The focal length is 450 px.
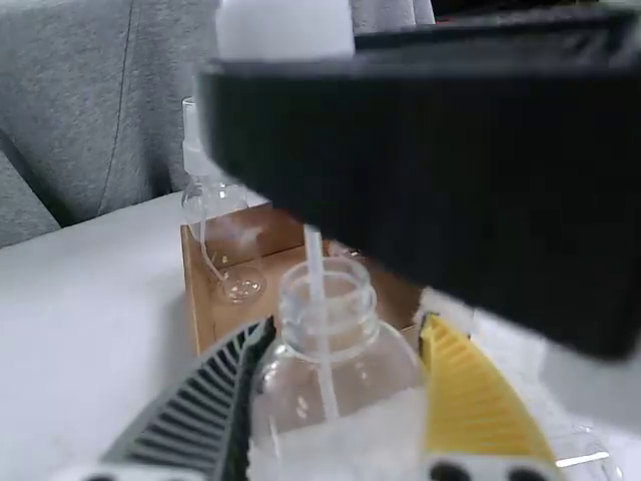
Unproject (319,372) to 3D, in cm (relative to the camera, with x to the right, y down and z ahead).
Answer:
(-0.1, 2.9, 10.1)

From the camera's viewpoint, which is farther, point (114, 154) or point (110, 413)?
point (114, 154)

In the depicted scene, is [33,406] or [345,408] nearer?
[345,408]

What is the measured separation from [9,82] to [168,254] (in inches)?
8.06

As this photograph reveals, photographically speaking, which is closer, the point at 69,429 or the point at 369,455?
the point at 369,455

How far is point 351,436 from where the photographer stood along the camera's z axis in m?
0.097

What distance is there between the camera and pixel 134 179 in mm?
477

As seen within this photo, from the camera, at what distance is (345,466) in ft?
0.313

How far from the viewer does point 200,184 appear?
0.971ft

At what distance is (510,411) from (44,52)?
45.4cm

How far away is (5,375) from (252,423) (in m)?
0.311

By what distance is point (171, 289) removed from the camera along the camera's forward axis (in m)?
0.361

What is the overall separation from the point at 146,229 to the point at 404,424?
381 millimetres

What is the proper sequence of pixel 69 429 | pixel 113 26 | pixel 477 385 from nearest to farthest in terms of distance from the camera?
pixel 477 385
pixel 69 429
pixel 113 26

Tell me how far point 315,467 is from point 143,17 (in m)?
0.416

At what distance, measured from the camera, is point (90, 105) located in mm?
425

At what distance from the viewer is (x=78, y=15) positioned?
38.3 centimetres

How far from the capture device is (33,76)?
397mm

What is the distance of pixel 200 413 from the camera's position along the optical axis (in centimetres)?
8.7

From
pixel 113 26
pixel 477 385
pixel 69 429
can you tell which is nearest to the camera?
pixel 477 385

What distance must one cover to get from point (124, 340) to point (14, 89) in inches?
9.97

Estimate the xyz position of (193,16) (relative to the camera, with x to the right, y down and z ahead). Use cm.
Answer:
(-11.6, -20.0, 40.7)

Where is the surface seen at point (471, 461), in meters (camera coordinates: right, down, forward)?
(0.024, 0.035, 0.073)
